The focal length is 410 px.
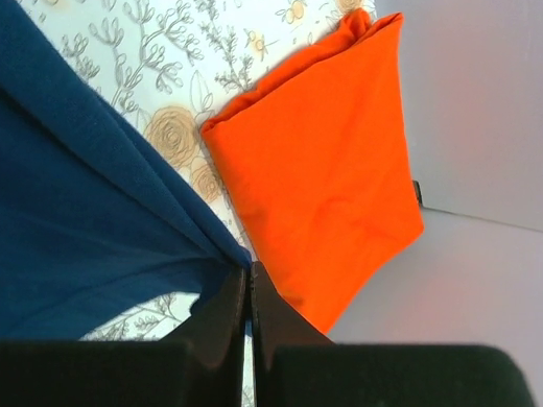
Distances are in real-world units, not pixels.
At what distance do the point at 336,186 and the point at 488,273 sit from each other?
0.681 feet

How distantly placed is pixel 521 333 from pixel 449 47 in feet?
0.87

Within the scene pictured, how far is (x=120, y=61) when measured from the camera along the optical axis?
220 millimetres

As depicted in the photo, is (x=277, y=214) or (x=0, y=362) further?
(x=277, y=214)

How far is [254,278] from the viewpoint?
0.407 ft

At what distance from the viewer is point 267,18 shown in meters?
0.29

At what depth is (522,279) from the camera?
0.41 meters

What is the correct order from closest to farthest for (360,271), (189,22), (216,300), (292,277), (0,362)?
1. (0,362)
2. (216,300)
3. (189,22)
4. (292,277)
5. (360,271)

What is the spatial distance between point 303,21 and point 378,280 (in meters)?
0.29

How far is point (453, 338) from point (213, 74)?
0.33 metres

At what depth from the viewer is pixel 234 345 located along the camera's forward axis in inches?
2.93

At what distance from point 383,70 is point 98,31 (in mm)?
227

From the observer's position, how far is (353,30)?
339 millimetres

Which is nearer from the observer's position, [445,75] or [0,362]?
[0,362]

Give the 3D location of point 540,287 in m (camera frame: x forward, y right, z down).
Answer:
(0.401, 0.258, 0.081)

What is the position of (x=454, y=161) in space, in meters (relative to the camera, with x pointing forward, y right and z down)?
(0.452, 0.197, -0.045)

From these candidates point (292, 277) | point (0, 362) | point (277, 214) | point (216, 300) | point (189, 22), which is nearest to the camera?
point (0, 362)

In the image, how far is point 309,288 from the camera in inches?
12.98

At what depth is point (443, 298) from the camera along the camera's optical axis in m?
0.43

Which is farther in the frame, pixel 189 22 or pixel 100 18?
pixel 189 22

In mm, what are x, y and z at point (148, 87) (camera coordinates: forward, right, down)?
(235, -71, -67)

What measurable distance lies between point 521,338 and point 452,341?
0.06 m

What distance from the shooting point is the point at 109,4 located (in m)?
0.21
